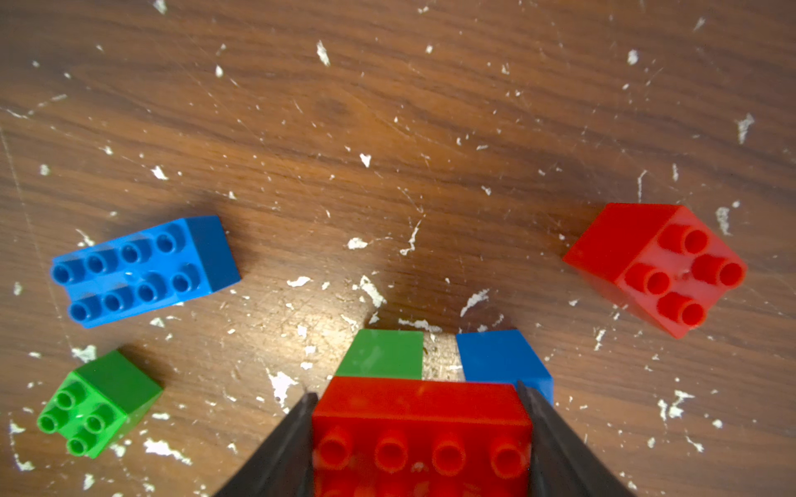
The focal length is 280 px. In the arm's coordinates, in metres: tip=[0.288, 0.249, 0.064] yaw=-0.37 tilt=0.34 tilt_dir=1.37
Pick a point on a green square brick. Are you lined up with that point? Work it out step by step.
Green square brick: pixel (385, 353)
Where the gripper would land: (412, 409)
Gap right in the picture ~ -0.012 m
Gap up in the picture ~ 0.009 m
Picture right, in the arm's axes = (cos(yaw), sin(yaw)) = (cos(-0.37), sin(-0.37)) = (0.932, -0.362)
Picture up, in the arm's axes = (-sin(yaw), cos(yaw)) = (0.362, 0.932)
Move = gap right * picture right + gap up * picture up = -0.012 * (0.932, -0.362) + 0.009 * (0.362, 0.932) = (-0.008, 0.013) m
Goal = tip + move = (0.288, 0.249) + (-0.008, 0.013) = (0.280, 0.262) m
Length of the move = sqrt((-0.008)**2 + 0.013**2) = 0.015 m
Lined up (within 0.02 m)? 0.015 < 0.02, so yes
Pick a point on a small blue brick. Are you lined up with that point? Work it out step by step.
Small blue brick: pixel (498, 356)
Where the gripper would land: (412, 409)
Gap right in the picture ~ 0.035 m
Gap up in the picture ~ 0.007 m
Picture right, in the arm's axes = (cos(yaw), sin(yaw)) = (cos(-0.37), sin(-0.37)) = (0.932, -0.362)
Picture up, in the arm's axes = (-sin(yaw), cos(yaw)) = (0.362, 0.932)
Move = gap right * picture right + gap up * picture up = 0.035 * (0.932, -0.362) + 0.007 * (0.362, 0.932) = (0.035, -0.006) m
Goal = tip + move = (0.288, 0.249) + (0.035, -0.006) = (0.323, 0.243) m
Length of the move = sqrt(0.035**2 + (-0.006)**2) = 0.036 m
Lined up (within 0.02 m)? 0.036 >= 0.02, so no
